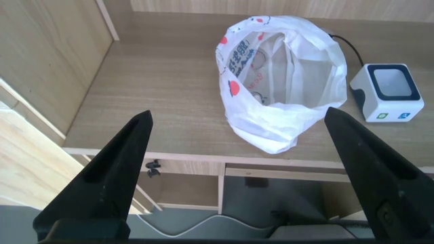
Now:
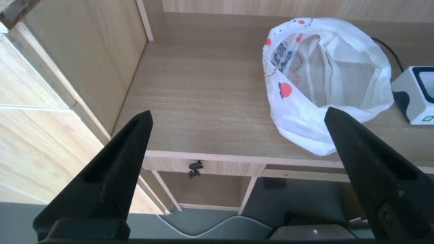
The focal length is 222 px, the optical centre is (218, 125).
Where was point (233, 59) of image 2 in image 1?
[197, 58]
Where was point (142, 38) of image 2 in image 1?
[106, 38]
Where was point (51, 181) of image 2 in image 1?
[18, 182]
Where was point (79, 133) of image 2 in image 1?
[28, 133]
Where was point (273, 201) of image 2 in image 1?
[254, 200]
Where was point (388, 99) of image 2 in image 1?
[342, 97]
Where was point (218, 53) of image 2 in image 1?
[182, 52]
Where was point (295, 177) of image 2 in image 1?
[258, 175]
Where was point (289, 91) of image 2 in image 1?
[237, 89]
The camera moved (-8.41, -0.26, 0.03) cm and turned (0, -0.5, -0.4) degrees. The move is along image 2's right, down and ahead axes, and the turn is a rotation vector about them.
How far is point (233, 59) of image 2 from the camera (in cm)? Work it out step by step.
Match in image 1: (197, 58)
Lens distortion: small
With the camera's turn undone = (197, 58) rotated by (0, 0.5, 0.4) degrees = (199, 58)
Disparity in x = 199 - 233 = -34 px
Pixels from centre = 199 - 218 = -19 px
Depth = (focal length * move right - pixels from centre * move ahead) / disparity = (222 * (-8.41) - (-19) * 0.03) / (-34) = (-1867.02 - (-0.57)) / (-34) = -1866.45 / (-34) = 54.9 cm
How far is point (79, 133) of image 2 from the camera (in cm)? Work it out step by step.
Match in image 1: (28, 133)
Lens distortion: small
With the camera's turn undone = (28, 133) rotated by (0, 0.5, 0.4) degrees = (31, 132)
Disparity in x = 31 - 79 = -48 px
Pixels from centre = 31 - 218 = -187 px
Depth = (focal length * move right - pixels from centre * move ahead) / disparity = (222 * (-8.41) - (-187) * 0.03) / (-48) = (-1867.02 - (-5.61)) / (-48) = -1861.41 / (-48) = 38.8 cm
